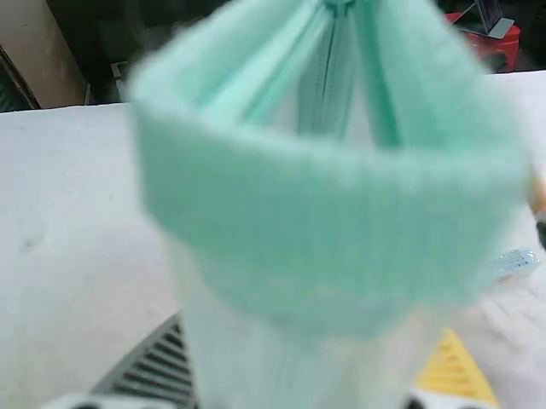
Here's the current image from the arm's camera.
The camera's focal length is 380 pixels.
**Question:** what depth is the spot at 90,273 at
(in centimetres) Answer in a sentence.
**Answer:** The spot at 90,273 appears at a camera distance of 28.6 centimetres.

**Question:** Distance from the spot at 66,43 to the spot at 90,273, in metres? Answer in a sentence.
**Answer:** The direct distance between the spot at 90,273 and the spot at 66,43 works out to 1.136 metres.

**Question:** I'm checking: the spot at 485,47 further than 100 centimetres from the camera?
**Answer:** Yes.

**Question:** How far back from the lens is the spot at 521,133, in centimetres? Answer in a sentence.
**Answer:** The spot at 521,133 appears at a camera distance of 42.3 centimetres.

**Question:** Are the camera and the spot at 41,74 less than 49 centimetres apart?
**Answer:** No.

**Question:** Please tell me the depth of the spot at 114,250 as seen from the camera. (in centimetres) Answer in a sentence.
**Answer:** The estimated depth of the spot at 114,250 from the camera is 30.0 centimetres.

